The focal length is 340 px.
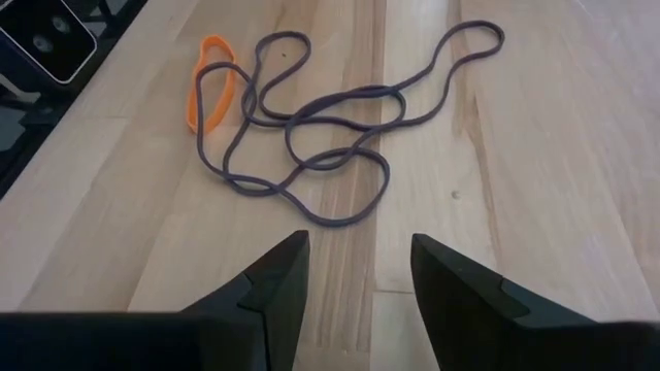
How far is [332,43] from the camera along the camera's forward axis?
0.202 m

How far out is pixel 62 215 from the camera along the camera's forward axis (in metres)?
0.153

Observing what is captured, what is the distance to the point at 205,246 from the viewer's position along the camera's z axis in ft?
0.451

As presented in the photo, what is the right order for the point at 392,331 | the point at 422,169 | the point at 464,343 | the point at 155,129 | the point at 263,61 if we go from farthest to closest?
the point at 263,61 → the point at 155,129 → the point at 422,169 → the point at 392,331 → the point at 464,343

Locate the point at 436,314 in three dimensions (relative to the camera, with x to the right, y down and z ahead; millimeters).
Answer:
(27, 33, 86)

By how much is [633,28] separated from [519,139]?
0.360 feet

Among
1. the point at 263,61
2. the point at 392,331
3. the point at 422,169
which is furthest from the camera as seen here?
the point at 263,61

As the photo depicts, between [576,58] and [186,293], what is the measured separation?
22.0cm

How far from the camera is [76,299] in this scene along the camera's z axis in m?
0.131

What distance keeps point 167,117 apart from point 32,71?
2.96 inches

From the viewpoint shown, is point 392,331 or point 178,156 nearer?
point 392,331

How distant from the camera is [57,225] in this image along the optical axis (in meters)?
0.151

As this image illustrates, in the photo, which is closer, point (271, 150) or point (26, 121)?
point (271, 150)

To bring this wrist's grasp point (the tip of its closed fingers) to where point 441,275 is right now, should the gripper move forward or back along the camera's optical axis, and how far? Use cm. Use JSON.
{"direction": "back", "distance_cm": 2.7}

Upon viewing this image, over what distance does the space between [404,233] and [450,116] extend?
0.067 meters

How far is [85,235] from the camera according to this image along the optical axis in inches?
5.76

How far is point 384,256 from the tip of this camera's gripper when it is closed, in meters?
0.022

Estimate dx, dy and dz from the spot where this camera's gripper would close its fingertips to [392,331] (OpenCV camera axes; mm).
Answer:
(10, 31, 4)

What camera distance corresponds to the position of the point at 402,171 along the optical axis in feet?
0.484

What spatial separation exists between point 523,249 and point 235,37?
0.664 ft

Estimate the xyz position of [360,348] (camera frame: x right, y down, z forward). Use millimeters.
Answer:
(10, 54, 111)

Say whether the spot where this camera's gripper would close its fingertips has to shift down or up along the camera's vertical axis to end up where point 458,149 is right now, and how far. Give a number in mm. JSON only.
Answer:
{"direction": "up", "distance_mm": 35}

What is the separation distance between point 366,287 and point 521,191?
7.5 centimetres

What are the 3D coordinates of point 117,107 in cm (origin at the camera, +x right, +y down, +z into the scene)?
(-12.3, -4.6, 19.0)

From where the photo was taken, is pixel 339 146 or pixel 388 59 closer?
pixel 339 146

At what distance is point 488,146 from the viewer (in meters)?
0.150

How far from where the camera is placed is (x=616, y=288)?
0.372 feet
